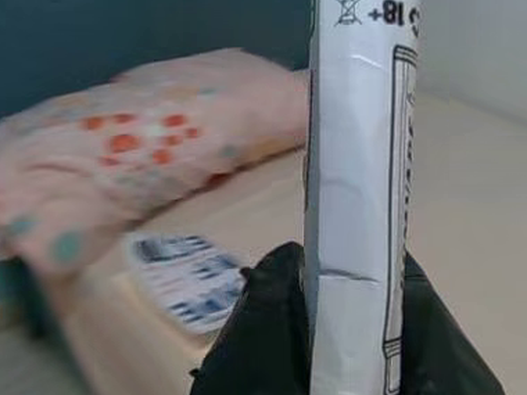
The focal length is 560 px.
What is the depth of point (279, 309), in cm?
7.2
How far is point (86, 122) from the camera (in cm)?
84.1
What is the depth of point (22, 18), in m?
0.945
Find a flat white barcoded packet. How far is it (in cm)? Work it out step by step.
Position in the image: (364, 147)
Edges: (307, 200), (408, 204)
Apparent span = √((408 − 307)² + (204 − 200)²) = 101 px
Actual span ≈ 1.3 cm
Distance = focal length × actual span ÷ apparent span = 560 × 1.3 ÷ 101 = 7.2 cm
